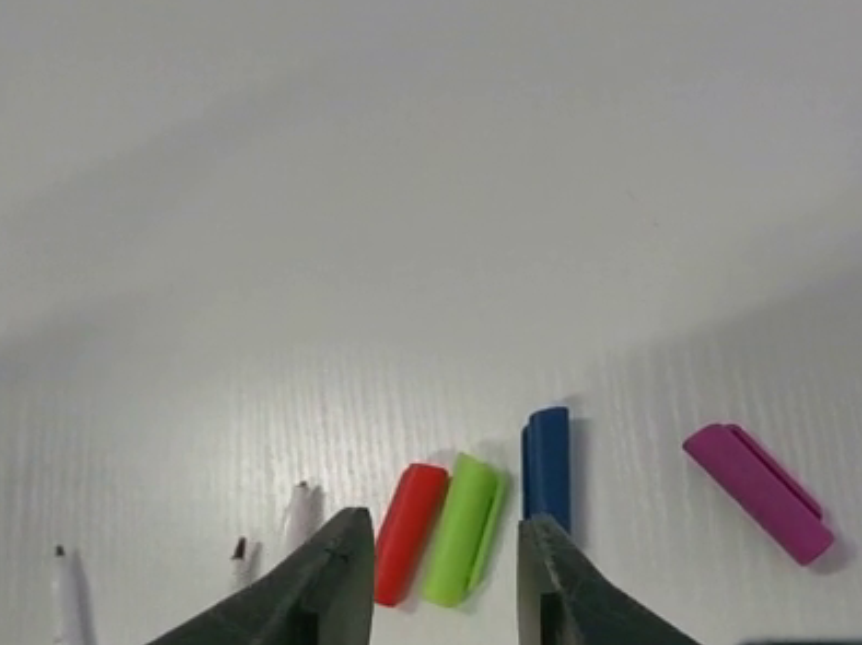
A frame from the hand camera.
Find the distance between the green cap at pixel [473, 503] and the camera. 23.7 centimetres.
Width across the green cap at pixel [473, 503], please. 1.5 centimetres.
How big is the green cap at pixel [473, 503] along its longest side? 3.9 centimetres.
